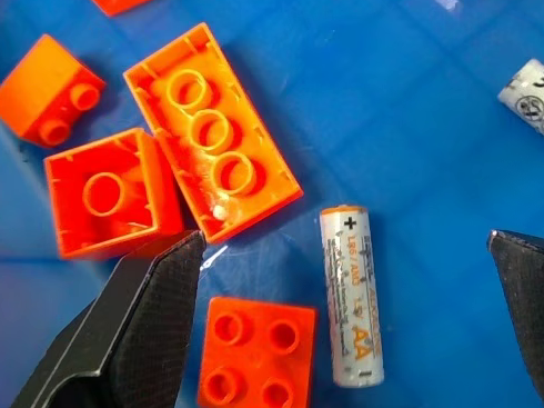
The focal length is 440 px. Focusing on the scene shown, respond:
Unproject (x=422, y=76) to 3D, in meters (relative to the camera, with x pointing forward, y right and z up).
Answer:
(0.137, 0.047, 0.040)

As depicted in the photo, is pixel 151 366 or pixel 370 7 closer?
pixel 151 366

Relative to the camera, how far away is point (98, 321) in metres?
0.064

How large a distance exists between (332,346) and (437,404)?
0.032 meters

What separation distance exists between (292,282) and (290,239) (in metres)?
0.013

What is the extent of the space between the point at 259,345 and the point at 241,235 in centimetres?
3.4

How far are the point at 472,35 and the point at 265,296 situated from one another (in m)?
0.104

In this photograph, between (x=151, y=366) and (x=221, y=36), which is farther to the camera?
(x=221, y=36)

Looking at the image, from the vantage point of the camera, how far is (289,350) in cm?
11.9

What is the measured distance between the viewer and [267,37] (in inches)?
5.79

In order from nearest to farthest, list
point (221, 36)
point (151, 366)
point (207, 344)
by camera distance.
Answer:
point (151, 366)
point (207, 344)
point (221, 36)

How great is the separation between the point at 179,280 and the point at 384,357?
69mm

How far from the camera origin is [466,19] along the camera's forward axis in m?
0.138

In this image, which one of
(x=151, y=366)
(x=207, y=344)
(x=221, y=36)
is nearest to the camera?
(x=151, y=366)

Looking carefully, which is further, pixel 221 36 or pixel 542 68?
pixel 221 36

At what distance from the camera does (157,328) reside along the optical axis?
72 mm

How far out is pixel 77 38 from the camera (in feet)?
0.530

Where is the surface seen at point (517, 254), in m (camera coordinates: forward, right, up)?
(0.089, 0.051, -0.010)

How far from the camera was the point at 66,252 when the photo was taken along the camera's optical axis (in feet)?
0.401

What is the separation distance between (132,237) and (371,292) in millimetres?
70

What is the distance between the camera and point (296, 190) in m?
0.128

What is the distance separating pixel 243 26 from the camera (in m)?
0.150

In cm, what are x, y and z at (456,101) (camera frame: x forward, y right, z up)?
(13.3, 5.7, 3.1)
